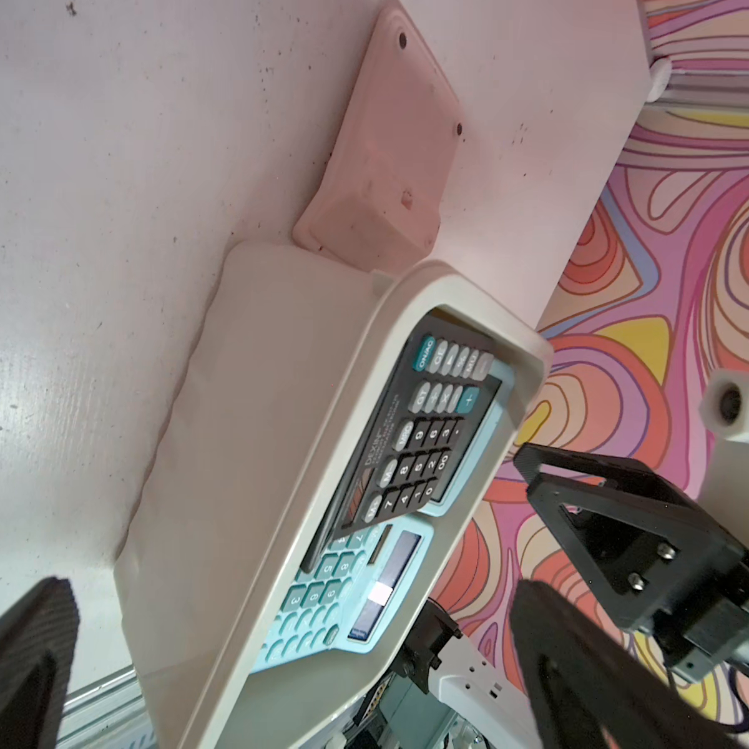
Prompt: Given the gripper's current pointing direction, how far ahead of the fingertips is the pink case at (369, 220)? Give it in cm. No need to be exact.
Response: 23 cm

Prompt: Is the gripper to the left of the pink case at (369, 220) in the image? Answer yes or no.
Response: yes

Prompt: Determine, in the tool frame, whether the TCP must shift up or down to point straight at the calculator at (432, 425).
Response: down

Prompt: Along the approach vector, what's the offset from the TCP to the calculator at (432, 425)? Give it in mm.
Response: 140 mm

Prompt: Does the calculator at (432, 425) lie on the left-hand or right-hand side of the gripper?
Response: right

